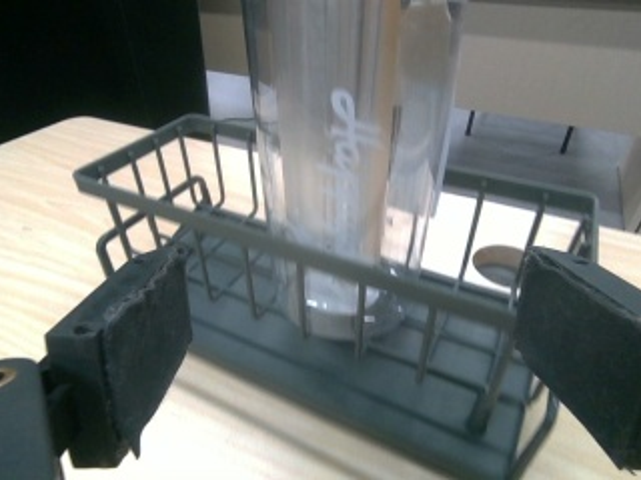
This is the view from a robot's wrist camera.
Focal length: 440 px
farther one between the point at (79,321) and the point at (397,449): The point at (397,449).
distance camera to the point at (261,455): 21 cm.
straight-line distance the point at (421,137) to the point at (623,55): 140 cm.
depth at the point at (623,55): 120 cm.
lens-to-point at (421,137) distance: 15 cm.
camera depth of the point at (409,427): 20 cm.
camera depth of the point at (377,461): 21 cm.
